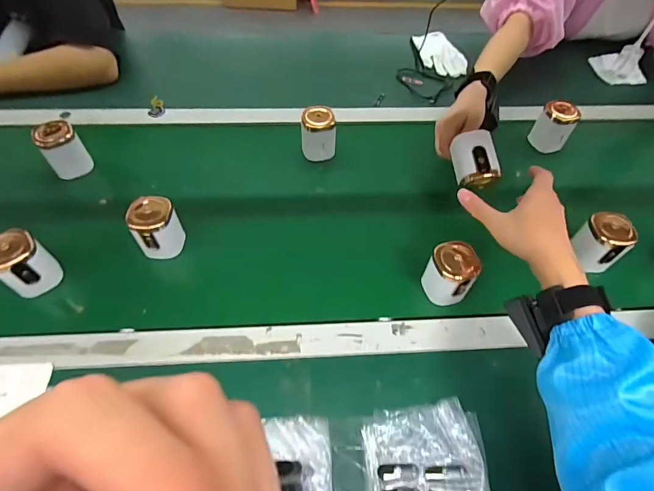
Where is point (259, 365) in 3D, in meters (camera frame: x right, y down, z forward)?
(-0.080, 0.143, 0.468)

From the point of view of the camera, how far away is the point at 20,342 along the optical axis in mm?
470

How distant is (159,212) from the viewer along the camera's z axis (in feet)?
1.679

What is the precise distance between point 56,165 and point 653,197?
4.217 feet

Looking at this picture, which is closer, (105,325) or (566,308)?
(566,308)

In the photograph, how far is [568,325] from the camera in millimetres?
355

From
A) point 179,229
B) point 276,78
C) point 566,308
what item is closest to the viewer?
point 566,308

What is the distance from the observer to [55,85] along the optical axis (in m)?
0.773

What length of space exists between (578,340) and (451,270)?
169mm

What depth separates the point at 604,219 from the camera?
0.526 metres

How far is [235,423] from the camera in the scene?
0.108 meters

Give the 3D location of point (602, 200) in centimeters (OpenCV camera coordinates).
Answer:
(71.2, -11.6, 100.2)

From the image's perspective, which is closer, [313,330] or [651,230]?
[313,330]

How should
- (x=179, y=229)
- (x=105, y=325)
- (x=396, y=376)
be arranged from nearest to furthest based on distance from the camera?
1. (x=396, y=376)
2. (x=179, y=229)
3. (x=105, y=325)

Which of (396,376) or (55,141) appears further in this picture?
(55,141)

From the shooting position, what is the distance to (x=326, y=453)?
0.400 metres

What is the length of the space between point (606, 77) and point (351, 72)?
1.875 feet

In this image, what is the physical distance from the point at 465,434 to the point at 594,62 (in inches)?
36.43

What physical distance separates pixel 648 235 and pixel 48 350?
4.207ft

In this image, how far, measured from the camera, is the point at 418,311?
2.212 feet

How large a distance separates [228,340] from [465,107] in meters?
0.476

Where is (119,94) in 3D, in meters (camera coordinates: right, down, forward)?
(-0.456, -0.331, 0.872)

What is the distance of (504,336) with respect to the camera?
0.490 m
